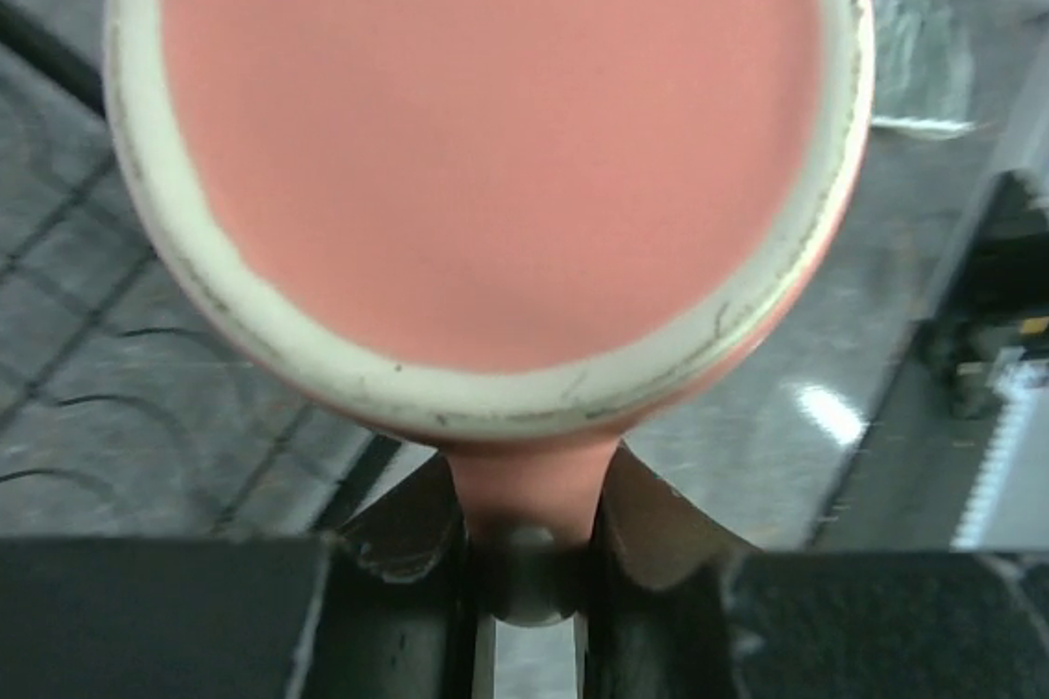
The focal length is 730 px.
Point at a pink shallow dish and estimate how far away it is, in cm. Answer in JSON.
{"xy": [491, 148], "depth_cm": 6.4}
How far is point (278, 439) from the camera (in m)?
0.339
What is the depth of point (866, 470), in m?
0.493
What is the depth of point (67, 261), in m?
0.311
